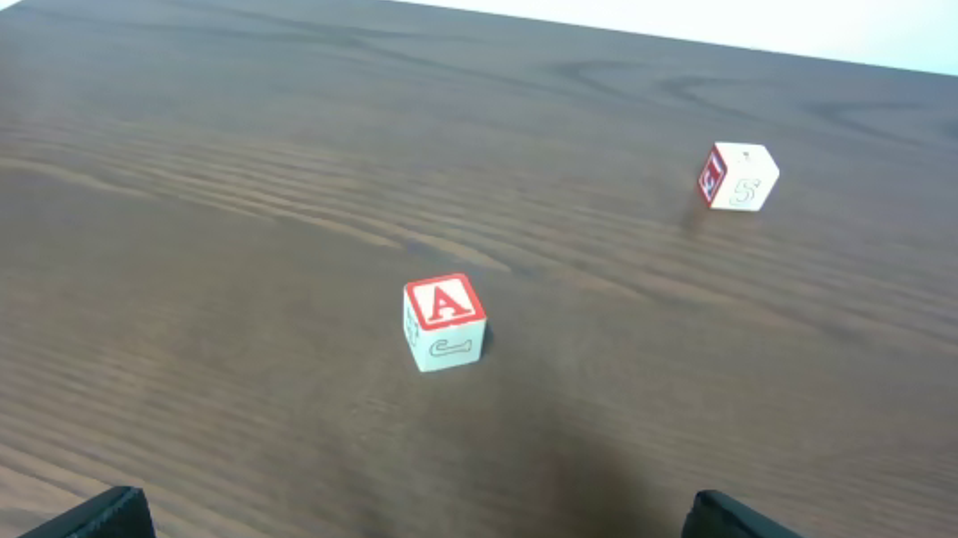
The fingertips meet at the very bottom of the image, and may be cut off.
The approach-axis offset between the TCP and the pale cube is 26.7 cm.
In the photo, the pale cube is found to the right of the gripper.
